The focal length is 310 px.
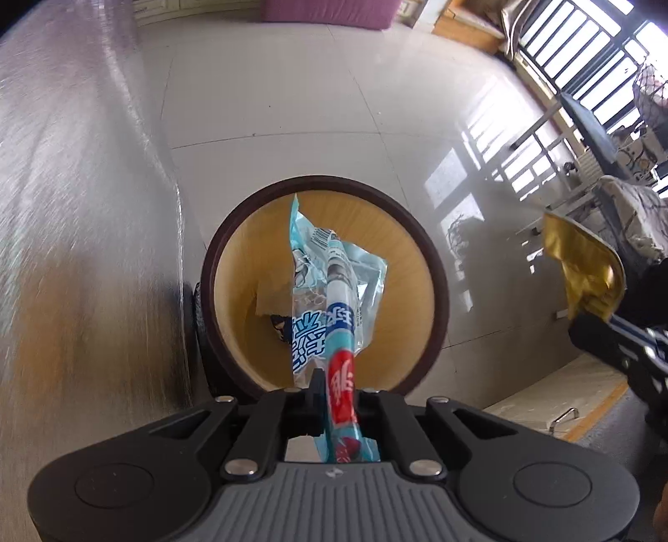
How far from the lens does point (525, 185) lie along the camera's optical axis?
3.930 ft

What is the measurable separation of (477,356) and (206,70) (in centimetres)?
149.9

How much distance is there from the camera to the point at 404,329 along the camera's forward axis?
36.9 cm

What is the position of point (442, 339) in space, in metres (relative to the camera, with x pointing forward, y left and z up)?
(0.298, -0.109, -0.036)

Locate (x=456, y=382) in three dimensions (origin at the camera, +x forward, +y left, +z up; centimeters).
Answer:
(86.5, -36.8, -23.9)

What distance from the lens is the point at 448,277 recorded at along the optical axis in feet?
3.11

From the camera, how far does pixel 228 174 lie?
849mm

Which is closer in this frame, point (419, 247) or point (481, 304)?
point (419, 247)

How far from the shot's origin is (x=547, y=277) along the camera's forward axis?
108.4cm

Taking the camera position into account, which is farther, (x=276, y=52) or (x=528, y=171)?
(x=528, y=171)

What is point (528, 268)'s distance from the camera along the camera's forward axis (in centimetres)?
105.9

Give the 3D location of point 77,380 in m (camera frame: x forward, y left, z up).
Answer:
(0.145, 0.165, -0.050)

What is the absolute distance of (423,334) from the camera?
0.33 metres

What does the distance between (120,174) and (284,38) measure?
1451mm

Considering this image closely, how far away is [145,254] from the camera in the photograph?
294 mm

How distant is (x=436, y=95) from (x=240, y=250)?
4.705 ft

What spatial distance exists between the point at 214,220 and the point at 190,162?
0.24 metres

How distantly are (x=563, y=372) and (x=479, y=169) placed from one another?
2.894 feet

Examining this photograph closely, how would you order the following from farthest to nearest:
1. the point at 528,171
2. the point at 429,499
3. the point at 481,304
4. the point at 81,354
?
1. the point at 528,171
2. the point at 481,304
3. the point at 81,354
4. the point at 429,499

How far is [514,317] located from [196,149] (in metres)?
1.23

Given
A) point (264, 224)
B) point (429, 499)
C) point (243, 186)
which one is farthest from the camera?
point (243, 186)

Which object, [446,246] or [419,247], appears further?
[446,246]

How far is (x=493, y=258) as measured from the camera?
1018mm
